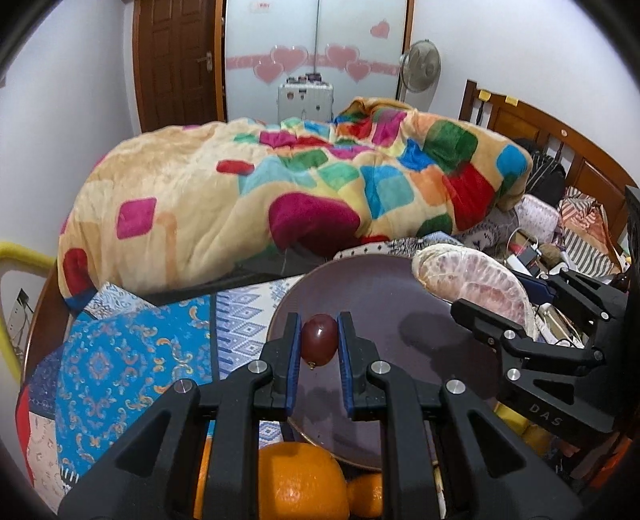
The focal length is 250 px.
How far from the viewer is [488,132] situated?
18.36 inches

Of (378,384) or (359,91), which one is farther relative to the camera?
(359,91)

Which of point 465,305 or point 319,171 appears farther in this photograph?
point 319,171

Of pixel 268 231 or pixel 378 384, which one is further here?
pixel 268 231

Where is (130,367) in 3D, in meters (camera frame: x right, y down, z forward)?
(-0.168, 0.096, 0.152)

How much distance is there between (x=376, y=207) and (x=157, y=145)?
1.925 ft

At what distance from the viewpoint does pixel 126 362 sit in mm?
154

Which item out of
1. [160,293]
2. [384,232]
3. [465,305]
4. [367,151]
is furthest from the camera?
[367,151]

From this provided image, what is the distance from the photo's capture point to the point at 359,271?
23.2 cm

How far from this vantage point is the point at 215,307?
0.213 m

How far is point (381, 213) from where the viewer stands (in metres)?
0.467

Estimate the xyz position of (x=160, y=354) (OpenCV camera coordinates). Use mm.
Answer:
(-139, 83, 168)

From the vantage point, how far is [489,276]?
13.7cm

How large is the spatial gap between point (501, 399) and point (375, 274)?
16.5 centimetres

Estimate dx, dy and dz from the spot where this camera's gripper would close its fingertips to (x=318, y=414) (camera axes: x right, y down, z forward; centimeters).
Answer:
(-0.1, 6.7, 0.7)

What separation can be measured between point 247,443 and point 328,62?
208.7 cm

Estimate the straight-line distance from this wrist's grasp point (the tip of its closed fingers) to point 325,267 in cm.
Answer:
10.0

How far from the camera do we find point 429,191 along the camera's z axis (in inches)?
18.99

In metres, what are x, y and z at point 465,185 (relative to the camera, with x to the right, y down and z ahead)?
(0.353, -0.178, 0.507)

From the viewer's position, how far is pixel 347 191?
450mm

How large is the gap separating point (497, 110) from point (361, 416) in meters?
1.611

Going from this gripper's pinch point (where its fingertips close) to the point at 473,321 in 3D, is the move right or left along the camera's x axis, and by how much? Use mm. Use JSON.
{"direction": "right", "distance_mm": 92}

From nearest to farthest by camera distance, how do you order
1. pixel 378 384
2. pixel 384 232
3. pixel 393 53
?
pixel 378 384 → pixel 384 232 → pixel 393 53

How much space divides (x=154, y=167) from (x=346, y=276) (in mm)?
520

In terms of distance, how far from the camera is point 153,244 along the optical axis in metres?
0.342

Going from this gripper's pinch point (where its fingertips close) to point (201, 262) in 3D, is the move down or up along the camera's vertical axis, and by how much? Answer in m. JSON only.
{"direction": "up", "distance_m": 0.027}

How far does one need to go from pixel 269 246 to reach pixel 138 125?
2.557 meters
